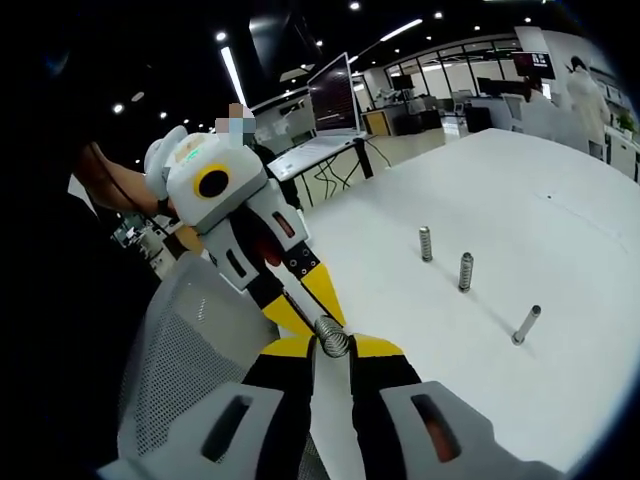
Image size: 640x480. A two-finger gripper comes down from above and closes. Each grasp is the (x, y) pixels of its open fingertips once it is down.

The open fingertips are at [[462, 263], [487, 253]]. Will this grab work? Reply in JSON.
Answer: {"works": false, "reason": "finger_hits_object"}

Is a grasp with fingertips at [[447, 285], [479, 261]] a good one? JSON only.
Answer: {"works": true}

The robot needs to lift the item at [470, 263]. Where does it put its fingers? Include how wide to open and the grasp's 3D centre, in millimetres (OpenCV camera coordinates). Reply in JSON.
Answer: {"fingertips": [[451, 280], [479, 269]], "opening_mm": 42, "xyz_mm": [166, 36, 215]}

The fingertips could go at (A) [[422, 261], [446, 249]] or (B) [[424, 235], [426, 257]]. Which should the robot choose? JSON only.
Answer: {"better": "B", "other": "misses"}

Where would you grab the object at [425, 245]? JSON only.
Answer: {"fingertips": [[414, 250], [437, 240]]}

